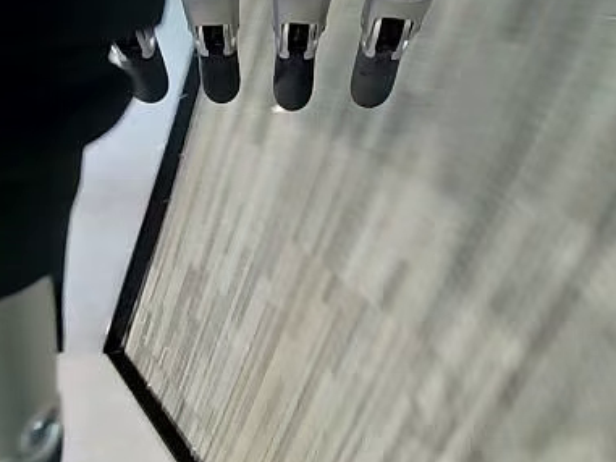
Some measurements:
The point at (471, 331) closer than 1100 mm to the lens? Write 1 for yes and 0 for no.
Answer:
1
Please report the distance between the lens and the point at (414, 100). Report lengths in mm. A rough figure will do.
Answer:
721 mm
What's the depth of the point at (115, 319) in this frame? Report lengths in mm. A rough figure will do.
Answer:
1214 mm
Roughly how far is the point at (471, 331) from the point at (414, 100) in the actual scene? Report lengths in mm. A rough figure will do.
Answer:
315 mm
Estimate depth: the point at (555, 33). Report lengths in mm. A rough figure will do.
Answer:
619 mm
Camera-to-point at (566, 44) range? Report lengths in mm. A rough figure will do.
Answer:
611 mm
